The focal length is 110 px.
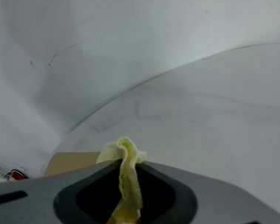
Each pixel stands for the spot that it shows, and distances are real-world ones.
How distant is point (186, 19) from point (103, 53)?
232 mm

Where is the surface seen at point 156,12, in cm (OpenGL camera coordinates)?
(4.4, 23.2, -20.4)

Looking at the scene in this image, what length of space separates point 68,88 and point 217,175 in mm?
401

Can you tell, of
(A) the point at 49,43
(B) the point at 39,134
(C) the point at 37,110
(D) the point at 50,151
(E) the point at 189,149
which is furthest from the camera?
(D) the point at 50,151

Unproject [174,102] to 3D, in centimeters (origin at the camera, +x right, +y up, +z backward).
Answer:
(7.0, 2.0, -22.1)

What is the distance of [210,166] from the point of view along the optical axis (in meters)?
0.12

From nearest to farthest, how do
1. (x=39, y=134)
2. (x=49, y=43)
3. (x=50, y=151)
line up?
(x=49, y=43) < (x=39, y=134) < (x=50, y=151)

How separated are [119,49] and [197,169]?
292mm

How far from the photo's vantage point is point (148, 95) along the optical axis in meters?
0.27

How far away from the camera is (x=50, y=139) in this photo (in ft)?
1.51

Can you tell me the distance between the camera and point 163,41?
25.3 centimetres

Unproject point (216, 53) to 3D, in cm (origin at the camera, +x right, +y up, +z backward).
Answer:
(23.6, 17.3, -28.1)

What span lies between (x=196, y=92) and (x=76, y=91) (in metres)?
0.33

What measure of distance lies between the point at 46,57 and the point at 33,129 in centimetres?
39.8

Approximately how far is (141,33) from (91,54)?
0.464 feet

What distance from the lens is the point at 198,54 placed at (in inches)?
11.05

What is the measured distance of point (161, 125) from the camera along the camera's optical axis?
195mm

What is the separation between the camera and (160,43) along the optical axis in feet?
0.84

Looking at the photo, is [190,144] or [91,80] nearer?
[190,144]

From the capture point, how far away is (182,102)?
213mm

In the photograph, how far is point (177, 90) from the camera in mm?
240

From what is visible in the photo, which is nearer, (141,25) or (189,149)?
(189,149)
